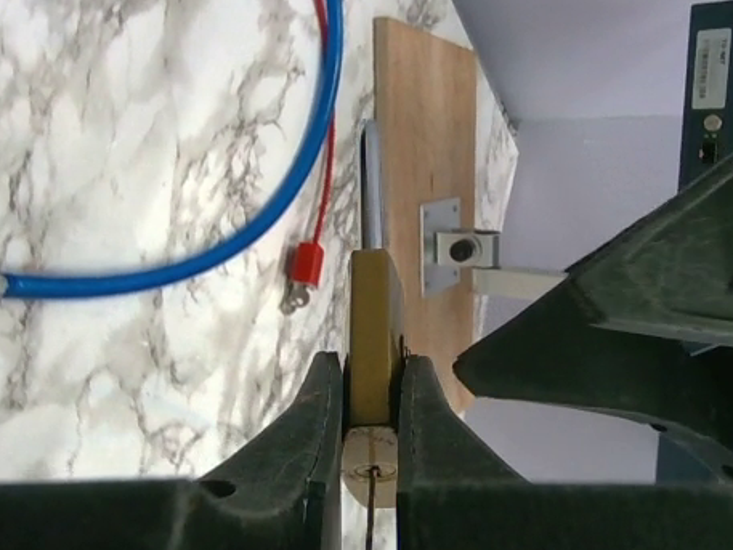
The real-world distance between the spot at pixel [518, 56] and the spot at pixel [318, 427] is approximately 833 millimetres.
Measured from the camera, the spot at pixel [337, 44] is 501 millimetres away.
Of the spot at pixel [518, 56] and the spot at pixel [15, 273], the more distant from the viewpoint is the spot at pixel [518, 56].
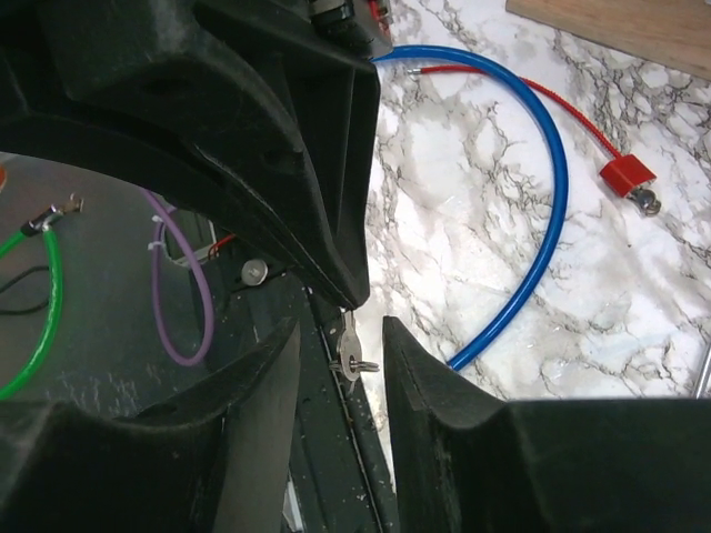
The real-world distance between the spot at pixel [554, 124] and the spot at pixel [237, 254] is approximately 346 millimetres.
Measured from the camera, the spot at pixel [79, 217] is 557 millimetres away.
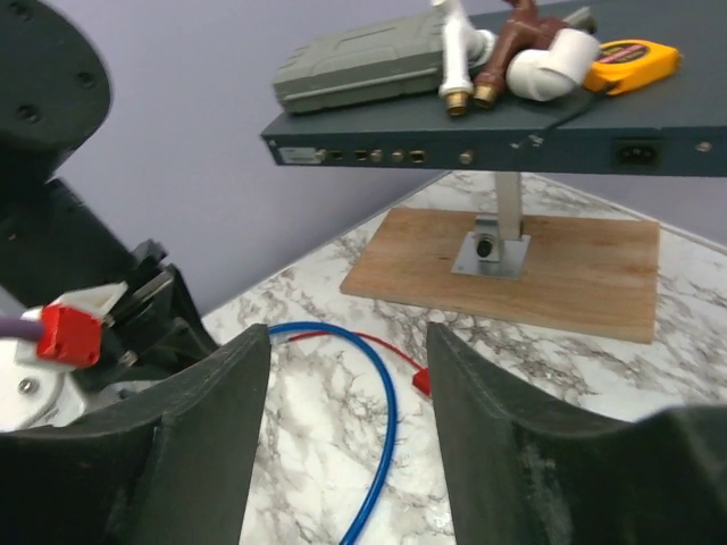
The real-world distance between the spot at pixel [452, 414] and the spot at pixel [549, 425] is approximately 40 millimetres.
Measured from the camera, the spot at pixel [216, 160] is 724 millimetres away.
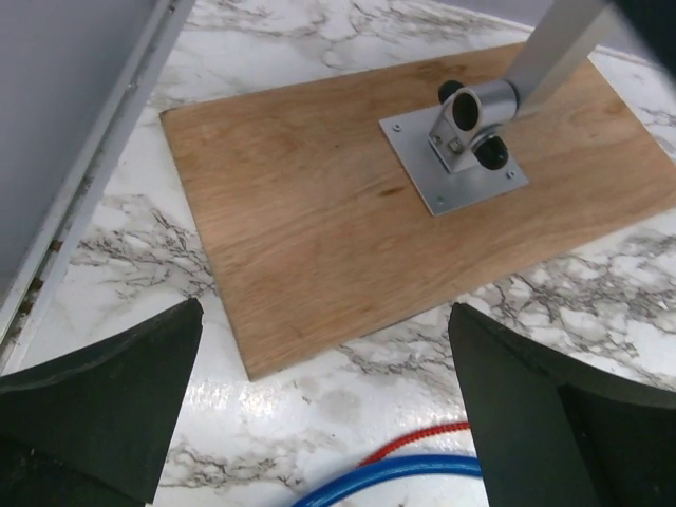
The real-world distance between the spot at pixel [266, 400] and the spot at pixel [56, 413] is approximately 201 millimetres.
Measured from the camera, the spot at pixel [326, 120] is 349 millimetres away.
